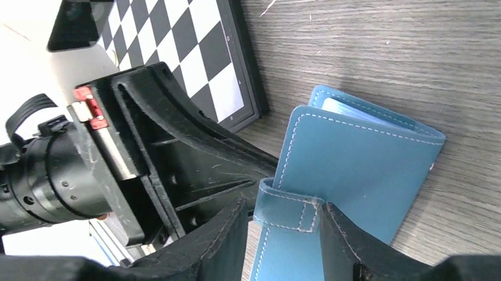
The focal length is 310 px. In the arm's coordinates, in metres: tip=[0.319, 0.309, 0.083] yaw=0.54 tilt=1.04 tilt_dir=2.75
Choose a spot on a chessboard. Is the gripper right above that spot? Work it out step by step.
Chessboard: pixel (186, 32)
Spot straight below the gripper: (359, 190)
Offset right in the picture ≈ -0.160 m
Offset up in the picture ≈ 0.124 m
Picture right, in the arm's axes = (cos(yaw), sin(yaw)) = (cos(0.54), sin(0.54)) = (0.858, 0.514)
Picture up, in the arm's axes = (-sin(yaw), cos(yaw)) = (-0.514, 0.858)
Move = offset right × picture right + offset up × picture up = -0.160 × (0.858, 0.514) + 0.124 × (-0.514, 0.858) = (-0.201, 0.024) m
Goal = tip + move = (0.319, 0.309) + (-0.201, 0.024) = (0.118, 0.333) m
Length of the move = √((-0.201)² + 0.024²) = 0.202 m
Lined up (within 0.02 m)? 0.202 ≥ 0.02, so no
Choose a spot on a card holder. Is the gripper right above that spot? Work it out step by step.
Card holder: pixel (360, 152)
Spot straight below the gripper: (359, 190)
Offset right in the picture ≈ 0.025 m
Offset up in the picture ≈ 0.027 m
Picture right, in the arm's axes = (cos(yaw), sin(yaw)) = (cos(0.54), sin(0.54)) = (0.858, 0.514)
Picture up, in the arm's axes = (-sin(yaw), cos(yaw)) = (-0.514, 0.858)
Move = offset right × picture right + offset up × picture up = 0.025 × (0.858, 0.514) + 0.027 × (-0.514, 0.858) = (0.008, 0.036) m
Goal = tip + move = (0.319, 0.309) + (0.008, 0.036) = (0.327, 0.345) m
Length of the move = √(0.008² + 0.036²) = 0.037 m
Lined up (within 0.02 m)? 0.037 ≥ 0.02, so no
